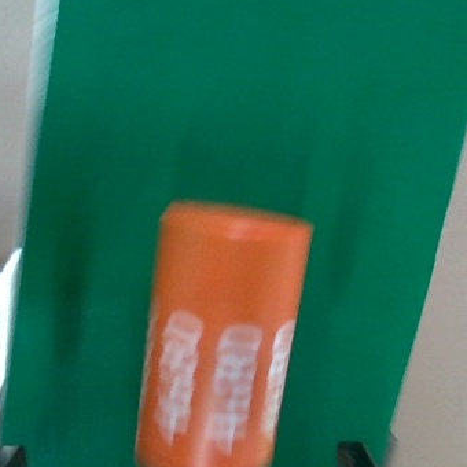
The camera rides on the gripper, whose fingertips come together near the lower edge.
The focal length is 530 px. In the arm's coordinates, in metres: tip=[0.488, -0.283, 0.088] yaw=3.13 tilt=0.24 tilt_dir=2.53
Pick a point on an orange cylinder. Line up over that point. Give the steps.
Orange cylinder: pixel (231, 263)
Going straight down, the gripper lands at: (185, 457)
Error right in the image ≈ 0.011 m
Error up in the image ≈ 0.065 m
Image right, in the arm's axes = (cos(yaw), sin(yaw)) = (cos(3.13), sin(3.13)) = (-1.000, 0.012)
Image up, in the arm's axes = (-sin(yaw), cos(yaw)) = (-0.012, -1.000)
Move = error right · image right + error up · image up = 0.011 · (-1.000, 0.012) + 0.065 · (-0.012, -1.000) = (-0.012, -0.065) m
Target = tip + move = (0.488, -0.283) + (-0.012, -0.065) = (0.476, -0.348) m
Distance to move = √((-0.012)² + (-0.065)²) = 0.066 m
Already lined up (within 0.02 m)? 0.066 ≥ 0.02, so no
